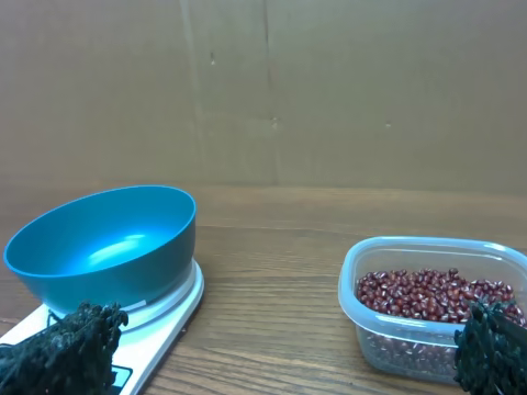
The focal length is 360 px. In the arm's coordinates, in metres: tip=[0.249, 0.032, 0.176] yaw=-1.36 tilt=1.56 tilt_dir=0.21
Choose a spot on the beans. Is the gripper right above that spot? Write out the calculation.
Beans: pixel (435, 295)
Spot straight below the gripper: below the picture
Gap right in the picture ≈ 0.113 m
Gap up in the picture ≈ 0.163 m
Picture right, in the arm's axes = (cos(yaw), sin(yaw)) = (cos(-1.36), sin(-1.36)) = (0.209, -0.978)
Picture up, in the arm's axes = (-sin(yaw), cos(yaw)) = (0.978, 0.209)
Move = gap right × picture right + gap up × picture up = 0.113 × (0.209, -0.978) + 0.163 × (0.978, 0.209) = (0.183, -0.076) m
Target = tip + move = (0.249, 0.032) + (0.183, -0.076) = (0.432, -0.044) m
Distance to move = √(0.183² + (-0.076)²) = 0.198 m
Lined up (within 0.02 m)? 0.198 ≥ 0.02, so no
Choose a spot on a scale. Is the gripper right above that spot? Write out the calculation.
Scale: pixel (154, 318)
Spot straight below the gripper: below the picture
Gap right in the picture ≈ -0.135 m
Gap up in the picture ≈ 0.173 m
Picture right, in the arm's axes = (cos(yaw), sin(yaw)) = (cos(-1.36), sin(-1.36)) = (0.209, -0.978)
Picture up, in the arm's axes = (-sin(yaw), cos(yaw)) = (0.978, 0.209)
Move = gap right × picture right + gap up × picture up = -0.135 × (0.209, -0.978) + 0.173 × (0.978, 0.209) = (0.141, 0.168) m
Target = tip + move = (0.249, 0.032) + (0.141, 0.168) = (0.390, 0.200) m
Distance to move = √(0.141² + 0.168²) = 0.219 m
Lined up (within 0.02 m)? 0.219 ≥ 0.02, so no
